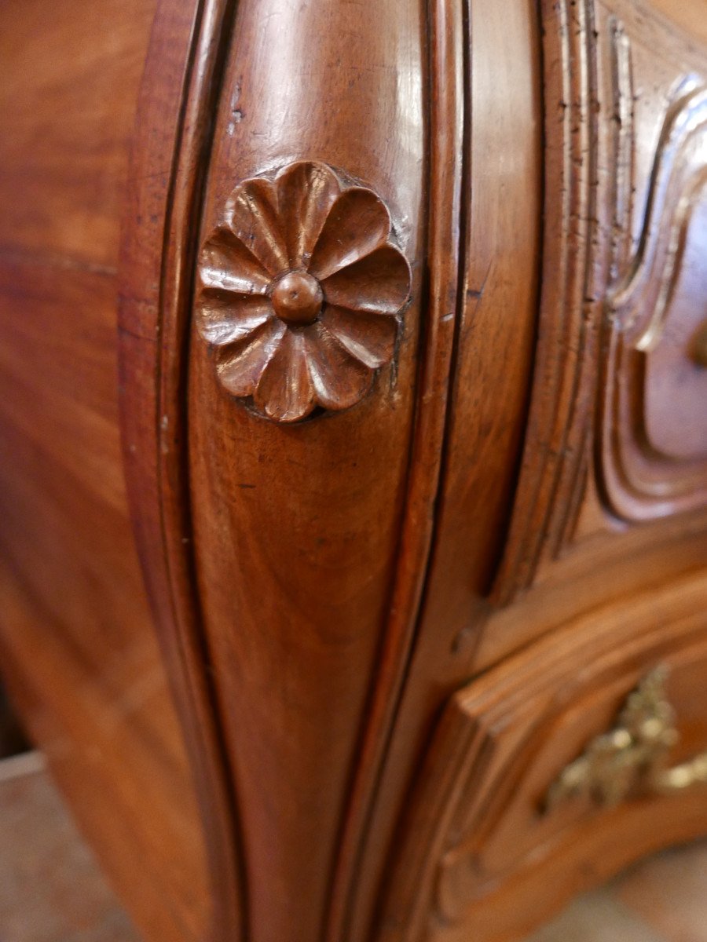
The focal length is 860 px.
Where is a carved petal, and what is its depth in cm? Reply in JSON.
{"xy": [305, 206], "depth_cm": 20.6}
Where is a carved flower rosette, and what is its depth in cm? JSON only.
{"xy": [302, 291], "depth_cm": 20.5}
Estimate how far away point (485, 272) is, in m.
0.228
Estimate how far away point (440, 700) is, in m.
0.309
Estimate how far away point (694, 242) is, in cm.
28.1
